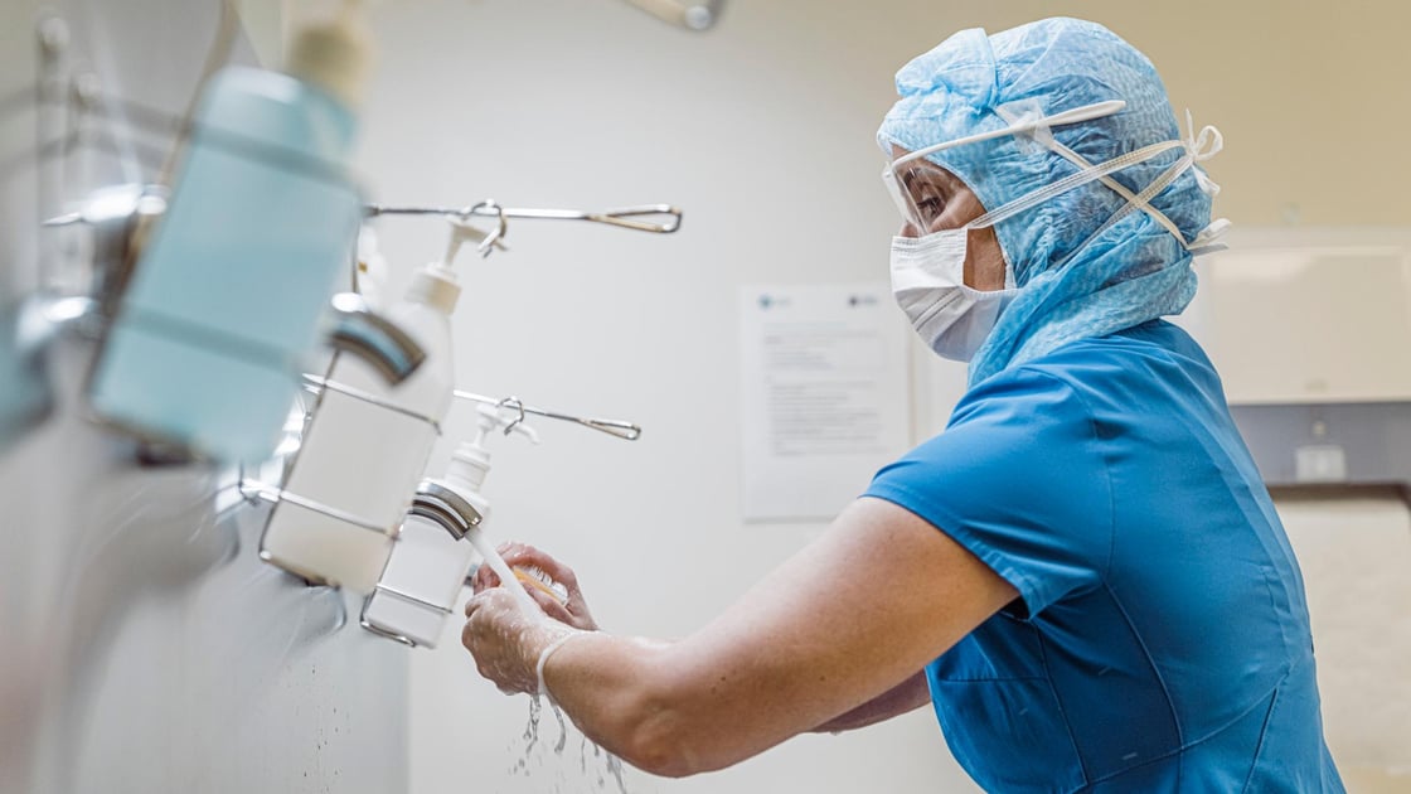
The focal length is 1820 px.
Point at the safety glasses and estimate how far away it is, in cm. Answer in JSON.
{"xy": [939, 187], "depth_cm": 144.4}
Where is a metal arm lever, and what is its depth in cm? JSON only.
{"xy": [549, 213], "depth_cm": 120.7}
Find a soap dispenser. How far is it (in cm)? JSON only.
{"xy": [367, 450], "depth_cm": 99.6}
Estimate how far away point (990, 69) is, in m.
1.41
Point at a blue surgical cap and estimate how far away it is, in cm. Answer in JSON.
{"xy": [1022, 165], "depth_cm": 138.8}
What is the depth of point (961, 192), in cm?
142.9
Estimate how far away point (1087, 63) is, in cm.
138.1
